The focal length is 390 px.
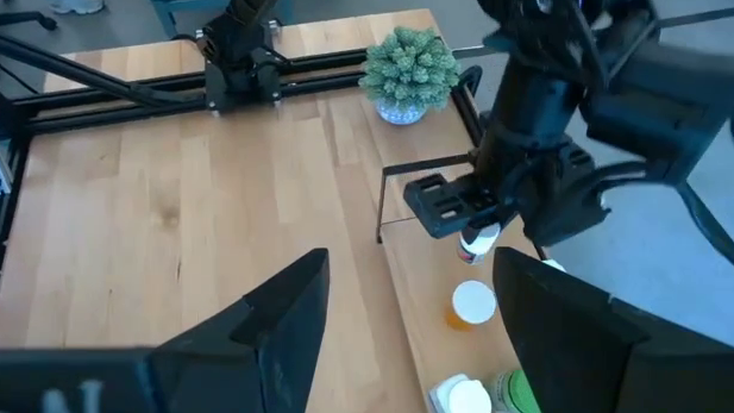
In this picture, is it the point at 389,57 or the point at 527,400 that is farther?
the point at 389,57

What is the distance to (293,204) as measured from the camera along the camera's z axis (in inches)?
23.12

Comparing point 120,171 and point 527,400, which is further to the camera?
point 120,171

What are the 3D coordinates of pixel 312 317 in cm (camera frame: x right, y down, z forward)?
(-1.2, 2.5, 8.7)

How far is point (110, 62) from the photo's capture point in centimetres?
71.4

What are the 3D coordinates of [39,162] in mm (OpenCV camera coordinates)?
(-524, -70, 610)

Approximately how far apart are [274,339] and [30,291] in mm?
632

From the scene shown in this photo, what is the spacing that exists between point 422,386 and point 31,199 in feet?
2.057

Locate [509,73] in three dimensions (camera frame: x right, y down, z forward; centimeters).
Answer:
(10.0, -9.3, 26.5)

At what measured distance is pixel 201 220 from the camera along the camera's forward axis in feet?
1.869

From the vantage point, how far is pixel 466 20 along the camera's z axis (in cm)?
199.6

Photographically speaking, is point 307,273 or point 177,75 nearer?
point 307,273

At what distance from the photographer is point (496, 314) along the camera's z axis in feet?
1.547

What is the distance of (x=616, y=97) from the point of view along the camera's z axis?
228mm

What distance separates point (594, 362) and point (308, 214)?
532 millimetres

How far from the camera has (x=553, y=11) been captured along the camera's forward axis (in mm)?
208

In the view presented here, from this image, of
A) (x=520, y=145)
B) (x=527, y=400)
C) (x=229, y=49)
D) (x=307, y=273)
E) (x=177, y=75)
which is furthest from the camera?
(x=177, y=75)

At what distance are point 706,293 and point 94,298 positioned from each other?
5.818 feet

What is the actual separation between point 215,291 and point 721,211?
1.878 metres

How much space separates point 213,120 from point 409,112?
336mm

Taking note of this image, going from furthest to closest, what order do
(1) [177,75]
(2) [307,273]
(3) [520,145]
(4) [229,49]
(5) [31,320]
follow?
(1) [177,75] → (4) [229,49] → (5) [31,320] → (3) [520,145] → (2) [307,273]

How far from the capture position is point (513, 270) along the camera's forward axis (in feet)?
0.303

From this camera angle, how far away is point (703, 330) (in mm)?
1270
